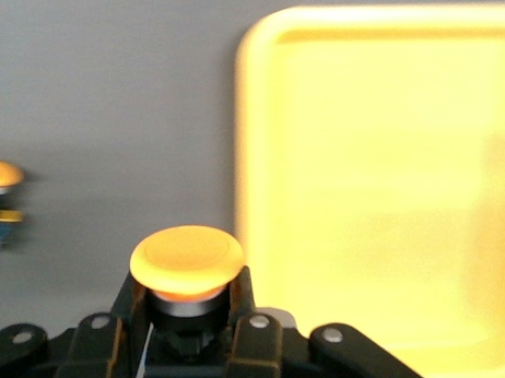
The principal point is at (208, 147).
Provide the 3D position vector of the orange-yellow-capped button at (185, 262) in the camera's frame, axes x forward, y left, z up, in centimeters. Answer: (13.9, 0.8, -3.8)
